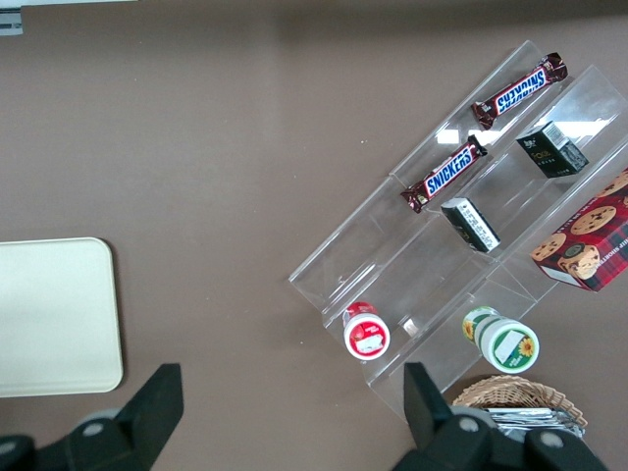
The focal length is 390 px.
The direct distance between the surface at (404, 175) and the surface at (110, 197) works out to 18.3 inches.
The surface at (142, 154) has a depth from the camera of 24.0 inches.
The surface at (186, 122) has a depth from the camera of 23.9 inches.
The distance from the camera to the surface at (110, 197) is 24.2 inches.
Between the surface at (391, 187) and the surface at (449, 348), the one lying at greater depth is the surface at (391, 187).
